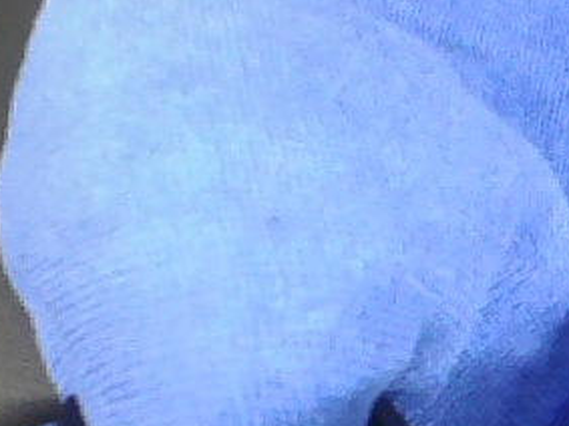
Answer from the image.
- the spot at (53, 348) depth (from camera): 4.3 inches
- the spot at (262, 310) camera distance: 4.0 inches
- the spot at (23, 49) distance from lens: 6.5 inches
- depth to the spot at (198, 91): 4.3 inches
- the spot at (163, 193) range from camera: 4.1 inches
- camera range to the spot at (274, 286): 4.1 inches
- distance between the spot at (274, 286) and the spot at (53, 348): 1.0 inches
- the spot at (69, 201) camera depth: 4.3 inches
